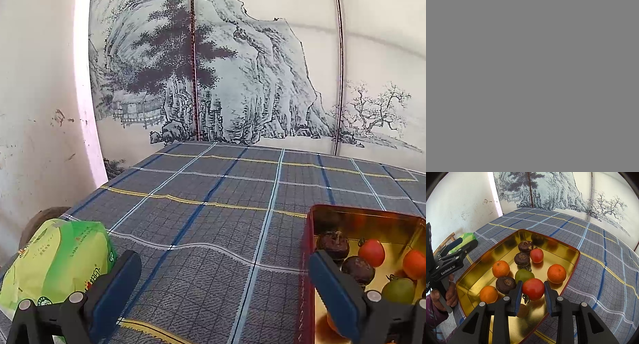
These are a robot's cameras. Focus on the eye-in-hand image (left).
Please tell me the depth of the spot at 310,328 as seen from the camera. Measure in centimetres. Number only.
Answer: 9.3
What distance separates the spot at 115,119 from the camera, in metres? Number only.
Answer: 0.817
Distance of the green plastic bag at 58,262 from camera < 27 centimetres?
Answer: Yes.
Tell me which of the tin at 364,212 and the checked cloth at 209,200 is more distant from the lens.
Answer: checked cloth
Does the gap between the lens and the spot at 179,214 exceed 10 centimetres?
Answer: Yes.
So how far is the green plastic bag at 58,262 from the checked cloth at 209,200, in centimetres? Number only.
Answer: 24.4
